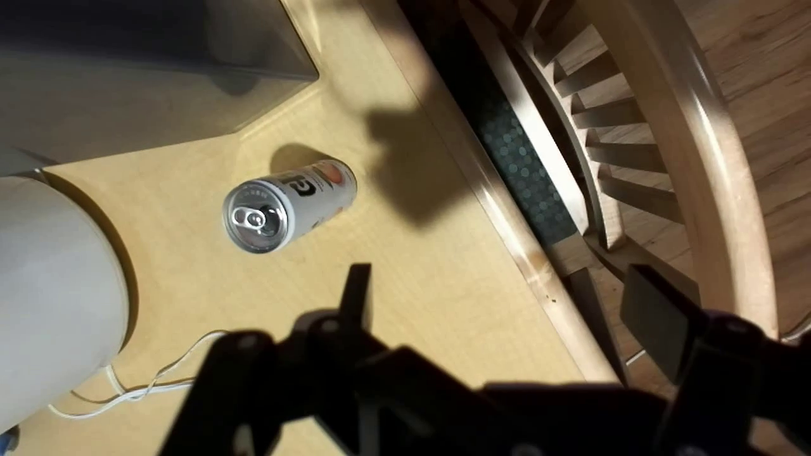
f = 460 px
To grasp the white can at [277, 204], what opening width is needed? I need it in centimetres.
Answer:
approx. 5.0 centimetres
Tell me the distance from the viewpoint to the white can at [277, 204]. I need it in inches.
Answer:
approx. 13.4 inches
